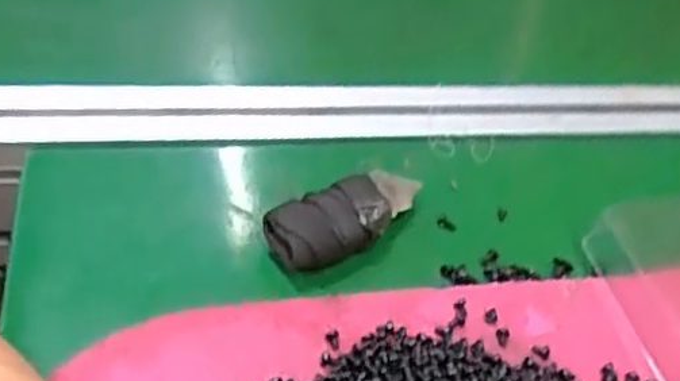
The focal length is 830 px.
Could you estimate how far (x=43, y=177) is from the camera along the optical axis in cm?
33.7

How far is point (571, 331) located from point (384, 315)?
0.072m

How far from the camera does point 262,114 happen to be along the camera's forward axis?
398 mm

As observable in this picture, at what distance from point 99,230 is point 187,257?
0.036 m

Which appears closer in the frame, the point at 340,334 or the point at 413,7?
the point at 340,334

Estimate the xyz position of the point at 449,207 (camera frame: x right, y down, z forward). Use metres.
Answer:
(0.047, 0.007, 0.357)

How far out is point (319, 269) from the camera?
12.84 inches

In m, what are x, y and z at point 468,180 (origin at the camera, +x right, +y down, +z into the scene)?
(0.057, -0.004, 0.369)

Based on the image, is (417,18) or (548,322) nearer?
(548,322)

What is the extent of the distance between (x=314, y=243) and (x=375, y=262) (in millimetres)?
27

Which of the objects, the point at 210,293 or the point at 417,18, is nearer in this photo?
the point at 210,293

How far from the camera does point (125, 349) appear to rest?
28.0cm

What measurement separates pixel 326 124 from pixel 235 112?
0.045m

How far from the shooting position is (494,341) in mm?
299

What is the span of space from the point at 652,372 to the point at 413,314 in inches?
3.49

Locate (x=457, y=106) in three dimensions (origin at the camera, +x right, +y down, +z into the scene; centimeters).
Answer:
(5.9, -4.3, 42.0)

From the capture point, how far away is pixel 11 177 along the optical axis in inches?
14.80

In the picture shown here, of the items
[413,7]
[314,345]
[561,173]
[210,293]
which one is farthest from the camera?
[413,7]

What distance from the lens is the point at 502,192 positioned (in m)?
0.368

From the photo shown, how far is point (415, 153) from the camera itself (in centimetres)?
38.2

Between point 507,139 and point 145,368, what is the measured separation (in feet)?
0.680

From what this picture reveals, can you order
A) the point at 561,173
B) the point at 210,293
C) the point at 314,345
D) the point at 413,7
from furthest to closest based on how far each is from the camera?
the point at 413,7 > the point at 561,173 > the point at 210,293 > the point at 314,345

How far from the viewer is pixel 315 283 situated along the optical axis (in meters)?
0.327
